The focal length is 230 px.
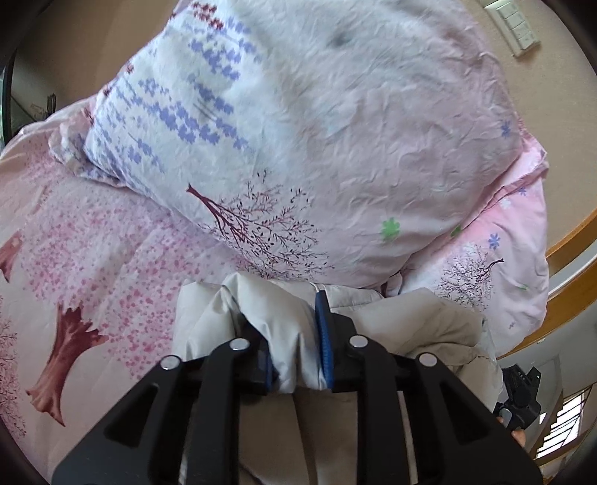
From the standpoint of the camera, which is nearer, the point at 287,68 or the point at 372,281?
the point at 287,68

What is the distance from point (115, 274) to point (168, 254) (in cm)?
5.4

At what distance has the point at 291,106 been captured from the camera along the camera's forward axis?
5.58 inches

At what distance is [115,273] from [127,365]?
74 millimetres

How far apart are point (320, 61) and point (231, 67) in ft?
0.21

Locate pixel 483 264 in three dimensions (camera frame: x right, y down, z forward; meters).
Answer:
(0.292, 0.032, 0.269)

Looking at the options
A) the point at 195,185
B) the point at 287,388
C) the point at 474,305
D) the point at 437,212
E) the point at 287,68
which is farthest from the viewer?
the point at 474,305

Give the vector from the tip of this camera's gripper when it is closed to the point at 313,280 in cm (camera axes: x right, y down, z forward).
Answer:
(1.7, 0.1, 9.5)

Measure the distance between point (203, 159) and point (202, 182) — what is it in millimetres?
19

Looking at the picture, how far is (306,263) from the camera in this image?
0.692 ft

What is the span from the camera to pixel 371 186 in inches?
7.11

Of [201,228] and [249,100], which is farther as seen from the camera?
[201,228]

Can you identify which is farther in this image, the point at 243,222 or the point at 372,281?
the point at 372,281

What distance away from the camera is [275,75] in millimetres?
131

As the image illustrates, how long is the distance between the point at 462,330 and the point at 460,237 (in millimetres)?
238

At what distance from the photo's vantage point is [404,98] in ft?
0.47

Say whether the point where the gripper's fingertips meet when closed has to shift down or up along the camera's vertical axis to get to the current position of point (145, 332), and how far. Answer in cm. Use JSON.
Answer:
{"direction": "down", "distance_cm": 3.5}

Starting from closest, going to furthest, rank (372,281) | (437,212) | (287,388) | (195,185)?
(287,388) → (195,185) → (437,212) → (372,281)

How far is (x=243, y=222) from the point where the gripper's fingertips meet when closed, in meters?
0.09

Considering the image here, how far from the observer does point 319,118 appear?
14.8 centimetres

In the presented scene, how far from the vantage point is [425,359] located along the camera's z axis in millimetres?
63

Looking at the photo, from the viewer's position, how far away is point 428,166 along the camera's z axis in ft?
0.59

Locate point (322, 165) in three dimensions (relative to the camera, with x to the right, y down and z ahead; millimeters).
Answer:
(19, -59, 165)

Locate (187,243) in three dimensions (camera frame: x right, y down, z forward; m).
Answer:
(-0.103, -0.001, 0.200)

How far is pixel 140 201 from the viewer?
0.18m

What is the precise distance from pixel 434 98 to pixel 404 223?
12.6cm

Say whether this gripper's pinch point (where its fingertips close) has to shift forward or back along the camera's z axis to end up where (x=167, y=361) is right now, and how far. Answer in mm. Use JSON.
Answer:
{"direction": "back", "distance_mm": 67}
